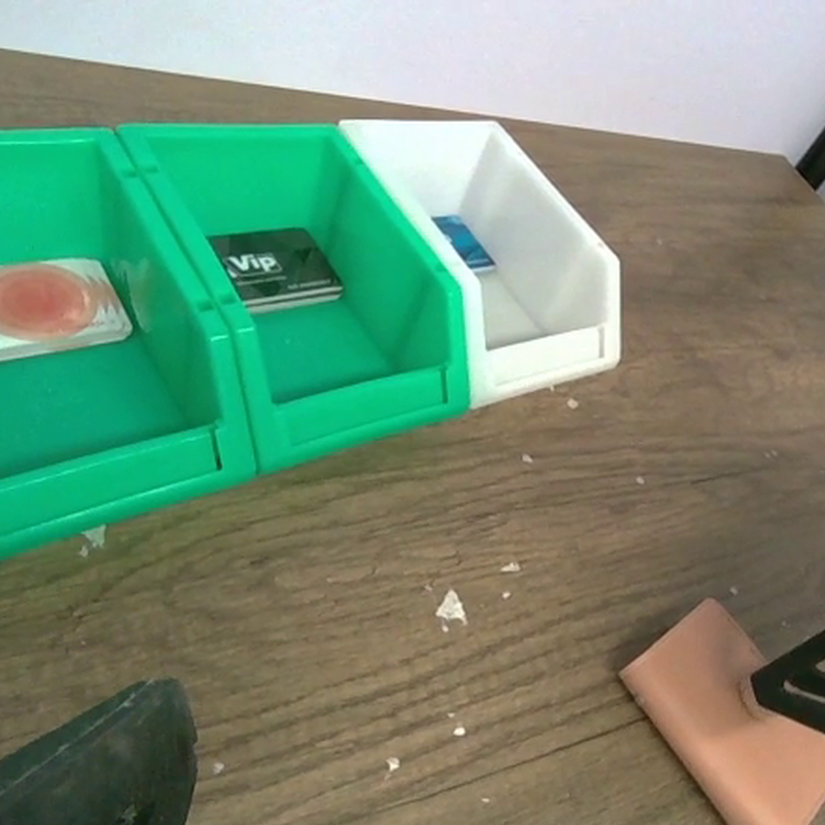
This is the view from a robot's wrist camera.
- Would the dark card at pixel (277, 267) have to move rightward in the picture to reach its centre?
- yes
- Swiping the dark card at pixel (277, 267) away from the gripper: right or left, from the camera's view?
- left
